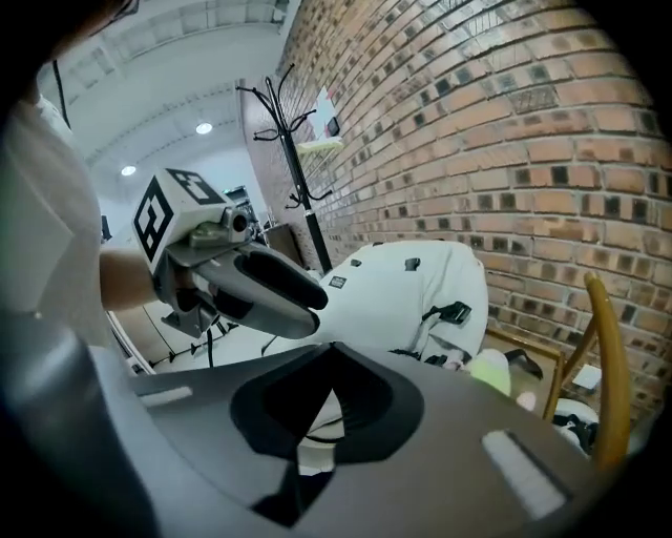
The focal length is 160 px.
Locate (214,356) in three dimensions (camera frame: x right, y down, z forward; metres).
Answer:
(-1.441, 1.064, 1.465)

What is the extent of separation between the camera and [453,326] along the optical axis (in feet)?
0.601

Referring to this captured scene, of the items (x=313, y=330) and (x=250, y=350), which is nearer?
(x=313, y=330)

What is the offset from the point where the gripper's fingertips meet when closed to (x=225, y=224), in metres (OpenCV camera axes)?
(-0.095, -0.093, 0.020)

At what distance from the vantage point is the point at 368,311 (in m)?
0.258

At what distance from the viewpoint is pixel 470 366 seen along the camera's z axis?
136mm

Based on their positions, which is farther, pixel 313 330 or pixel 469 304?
pixel 469 304

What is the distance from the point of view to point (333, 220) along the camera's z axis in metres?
1.228

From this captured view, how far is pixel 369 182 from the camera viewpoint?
0.712 meters

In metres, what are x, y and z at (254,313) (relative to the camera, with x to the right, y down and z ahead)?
(-0.055, 0.031, 0.098)

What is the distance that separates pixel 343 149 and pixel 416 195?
0.506 meters

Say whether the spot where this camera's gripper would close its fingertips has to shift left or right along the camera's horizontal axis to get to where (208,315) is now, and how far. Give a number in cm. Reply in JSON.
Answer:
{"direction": "left", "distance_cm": 11.5}

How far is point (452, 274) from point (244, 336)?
2.176m

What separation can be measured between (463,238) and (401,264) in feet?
1.105

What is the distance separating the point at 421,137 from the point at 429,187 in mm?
173

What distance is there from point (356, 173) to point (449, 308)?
79.1 centimetres

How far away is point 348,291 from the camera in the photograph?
0.318 metres

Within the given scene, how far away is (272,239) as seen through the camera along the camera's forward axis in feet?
8.511

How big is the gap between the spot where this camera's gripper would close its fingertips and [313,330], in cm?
1.3

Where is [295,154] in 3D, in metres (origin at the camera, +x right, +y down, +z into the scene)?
(-0.179, -0.501, 0.609)

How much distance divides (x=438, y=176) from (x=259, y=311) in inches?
23.46

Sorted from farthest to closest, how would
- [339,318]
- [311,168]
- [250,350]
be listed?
[250,350] > [311,168] > [339,318]

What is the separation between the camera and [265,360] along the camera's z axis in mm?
73

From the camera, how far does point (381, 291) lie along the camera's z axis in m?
0.272

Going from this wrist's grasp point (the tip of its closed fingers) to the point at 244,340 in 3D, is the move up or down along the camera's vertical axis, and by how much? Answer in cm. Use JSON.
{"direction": "down", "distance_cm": 82.8}

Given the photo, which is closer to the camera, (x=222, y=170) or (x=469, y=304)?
(x=469, y=304)

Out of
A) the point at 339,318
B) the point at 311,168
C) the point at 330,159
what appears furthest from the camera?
the point at 311,168
